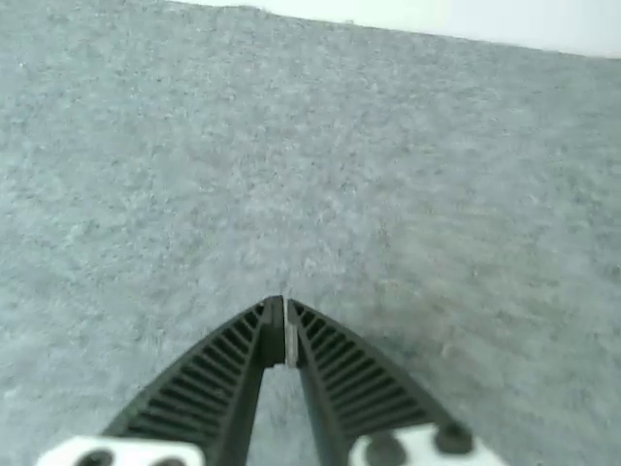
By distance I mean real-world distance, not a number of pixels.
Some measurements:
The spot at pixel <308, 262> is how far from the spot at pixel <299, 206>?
Looks like 0.049 metres.

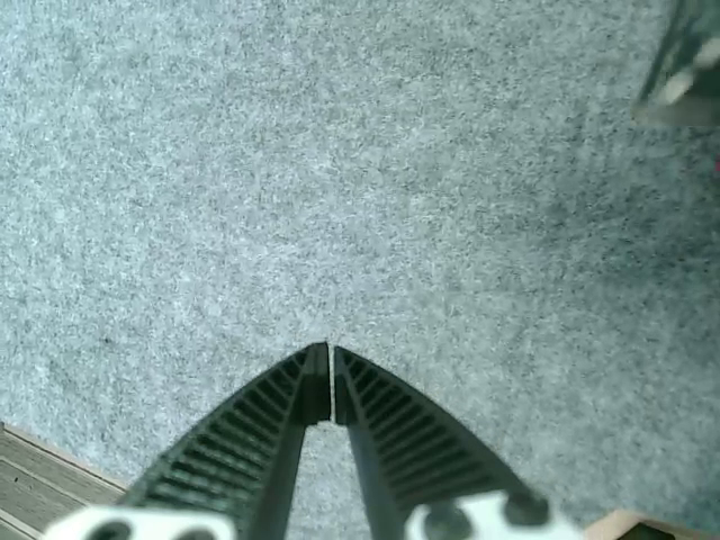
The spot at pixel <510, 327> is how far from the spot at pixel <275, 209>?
Looks like 0.126 metres.

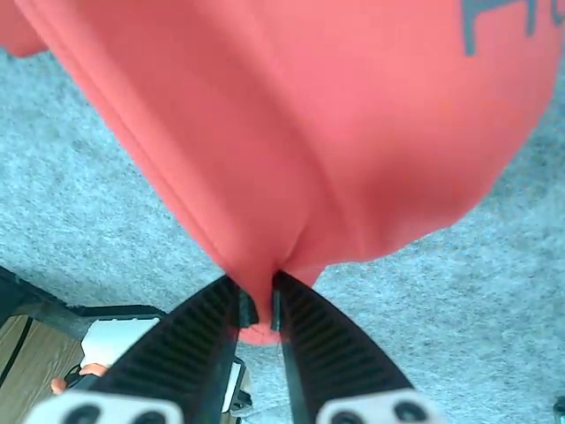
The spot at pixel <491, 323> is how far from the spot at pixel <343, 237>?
Looks like 0.096 metres.

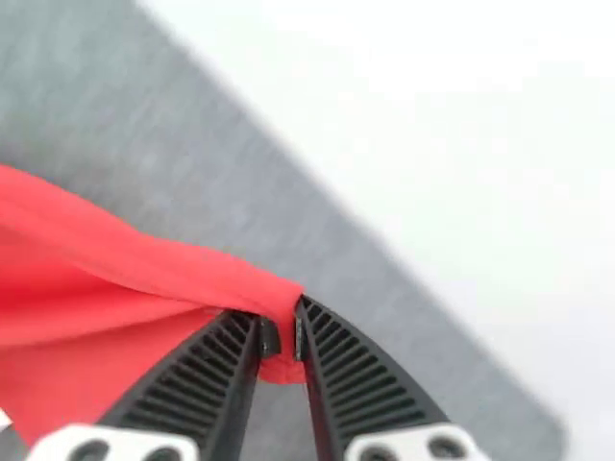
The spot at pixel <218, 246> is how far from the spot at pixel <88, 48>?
Looks like 0.227 metres.

